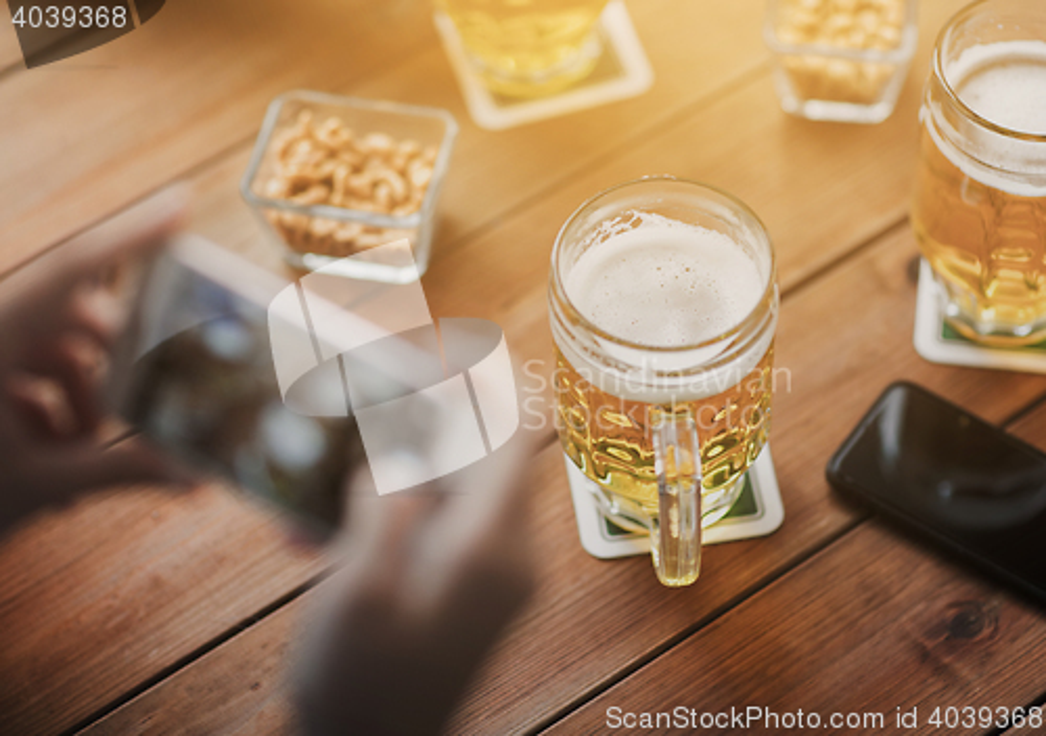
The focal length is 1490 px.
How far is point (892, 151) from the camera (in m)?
0.763
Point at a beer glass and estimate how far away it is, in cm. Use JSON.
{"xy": [662, 356], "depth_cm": 57.0}
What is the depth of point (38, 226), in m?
0.776
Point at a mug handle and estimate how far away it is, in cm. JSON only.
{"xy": [676, 496], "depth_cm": 56.8}
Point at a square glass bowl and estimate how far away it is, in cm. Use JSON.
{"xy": [339, 170], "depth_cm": 74.6}
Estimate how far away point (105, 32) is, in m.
0.831
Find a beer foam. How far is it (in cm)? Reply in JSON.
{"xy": [666, 283], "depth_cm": 62.4}
